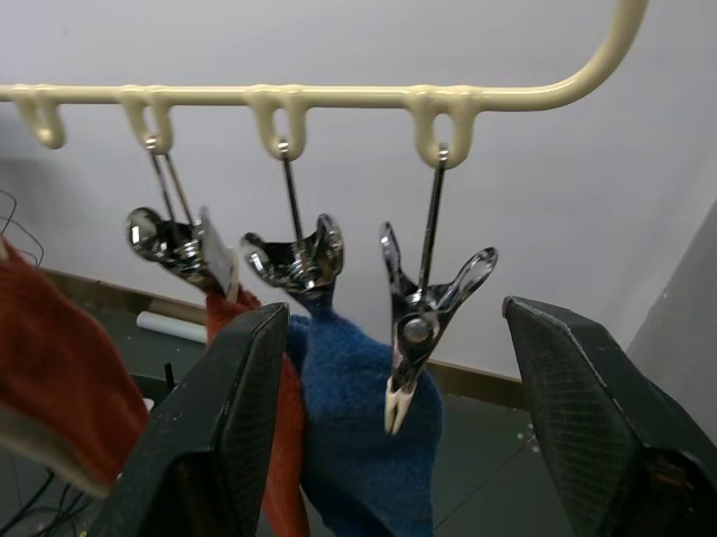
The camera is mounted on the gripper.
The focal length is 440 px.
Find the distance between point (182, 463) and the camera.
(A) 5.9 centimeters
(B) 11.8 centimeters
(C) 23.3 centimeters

A

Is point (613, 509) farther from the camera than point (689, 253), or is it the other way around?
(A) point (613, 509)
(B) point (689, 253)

B

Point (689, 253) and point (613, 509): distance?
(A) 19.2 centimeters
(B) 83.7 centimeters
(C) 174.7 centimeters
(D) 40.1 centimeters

B

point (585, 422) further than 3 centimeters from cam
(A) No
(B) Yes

B

